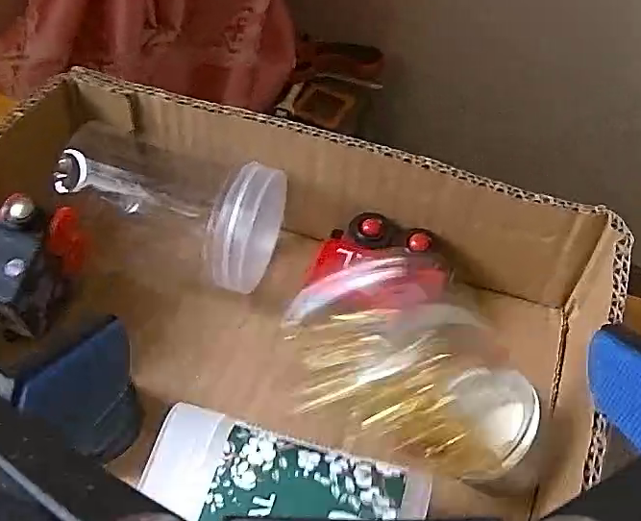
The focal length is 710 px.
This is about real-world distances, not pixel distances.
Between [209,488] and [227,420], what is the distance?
0.024 m

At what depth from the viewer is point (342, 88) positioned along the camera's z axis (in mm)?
850

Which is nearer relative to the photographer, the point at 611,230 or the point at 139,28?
the point at 611,230

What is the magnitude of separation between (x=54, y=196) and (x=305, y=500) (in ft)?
0.633

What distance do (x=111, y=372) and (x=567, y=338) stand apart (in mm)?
212

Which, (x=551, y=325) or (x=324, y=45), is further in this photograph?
(x=324, y=45)

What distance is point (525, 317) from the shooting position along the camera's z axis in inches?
11.85

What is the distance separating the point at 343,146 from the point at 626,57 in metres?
0.580

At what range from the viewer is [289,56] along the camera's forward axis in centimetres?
81.6

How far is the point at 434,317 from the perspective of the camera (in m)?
0.271

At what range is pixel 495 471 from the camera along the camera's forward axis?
24.4 cm

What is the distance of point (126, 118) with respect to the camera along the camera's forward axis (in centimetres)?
30.2

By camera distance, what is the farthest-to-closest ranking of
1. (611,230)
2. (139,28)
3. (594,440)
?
1. (139,28)
2. (611,230)
3. (594,440)

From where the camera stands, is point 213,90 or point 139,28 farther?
point 213,90

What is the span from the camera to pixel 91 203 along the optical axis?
32.0 cm

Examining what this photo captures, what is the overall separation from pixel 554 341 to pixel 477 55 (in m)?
0.600

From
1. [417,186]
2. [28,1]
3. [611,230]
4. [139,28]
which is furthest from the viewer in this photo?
[28,1]

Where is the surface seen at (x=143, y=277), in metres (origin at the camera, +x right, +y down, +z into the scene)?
(-0.076, 0.008, 0.305)

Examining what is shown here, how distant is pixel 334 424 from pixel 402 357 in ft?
0.119

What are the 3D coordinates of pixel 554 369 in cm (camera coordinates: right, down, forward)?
(9.6, 4.7, 28.4)

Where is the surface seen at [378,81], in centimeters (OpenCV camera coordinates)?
(7.1, -22.2, 87.0)

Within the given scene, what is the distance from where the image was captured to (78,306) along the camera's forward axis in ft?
0.958

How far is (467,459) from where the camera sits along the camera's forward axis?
24.8 centimetres
